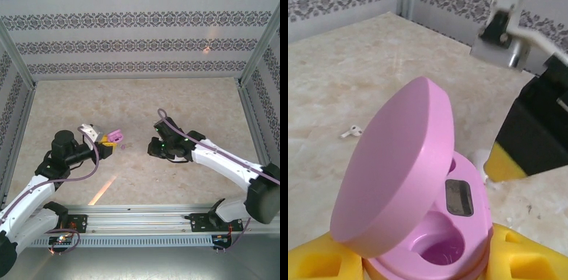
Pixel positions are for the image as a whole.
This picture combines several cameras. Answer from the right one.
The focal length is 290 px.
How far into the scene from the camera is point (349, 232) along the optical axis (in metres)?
0.06

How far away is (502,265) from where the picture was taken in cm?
6.6

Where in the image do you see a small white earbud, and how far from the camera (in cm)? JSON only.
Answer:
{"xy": [350, 132], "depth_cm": 42.7}

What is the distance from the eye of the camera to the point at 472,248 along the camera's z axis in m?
0.08

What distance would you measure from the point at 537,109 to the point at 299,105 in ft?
1.28

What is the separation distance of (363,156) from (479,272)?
45 millimetres

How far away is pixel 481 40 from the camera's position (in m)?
0.23

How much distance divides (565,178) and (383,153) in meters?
0.44

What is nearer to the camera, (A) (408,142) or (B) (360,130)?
(A) (408,142)

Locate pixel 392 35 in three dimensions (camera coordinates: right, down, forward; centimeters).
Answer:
(-8.9, -26.4, 71.8)

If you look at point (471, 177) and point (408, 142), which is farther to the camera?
point (471, 177)

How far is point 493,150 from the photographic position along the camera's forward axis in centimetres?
22.4

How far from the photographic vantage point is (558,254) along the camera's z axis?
0.07 metres

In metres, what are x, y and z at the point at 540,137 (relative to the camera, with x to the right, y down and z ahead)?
(0.079, -0.002, 0.200)

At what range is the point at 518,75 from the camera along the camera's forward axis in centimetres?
67.1

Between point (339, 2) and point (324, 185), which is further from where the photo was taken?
point (339, 2)

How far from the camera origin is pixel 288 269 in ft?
0.21

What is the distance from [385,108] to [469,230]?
0.155 feet

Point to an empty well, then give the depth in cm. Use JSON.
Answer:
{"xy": [446, 247], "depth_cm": 8.3}
